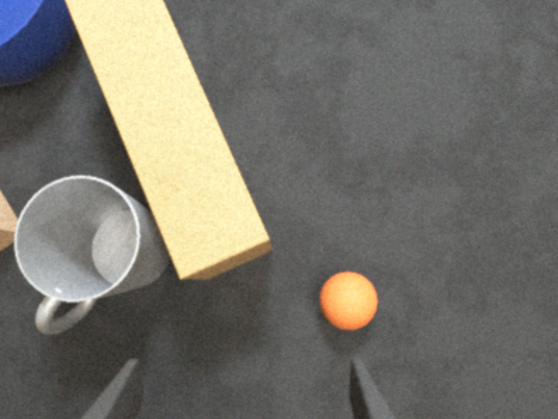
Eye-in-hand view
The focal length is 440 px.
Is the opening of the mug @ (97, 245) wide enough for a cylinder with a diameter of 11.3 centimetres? No
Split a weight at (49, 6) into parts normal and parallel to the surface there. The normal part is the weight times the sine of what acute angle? 0°
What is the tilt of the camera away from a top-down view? 9°
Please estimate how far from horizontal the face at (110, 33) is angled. 0°
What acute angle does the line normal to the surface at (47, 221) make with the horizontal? 2°
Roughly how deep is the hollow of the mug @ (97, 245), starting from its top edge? 9.6 centimetres
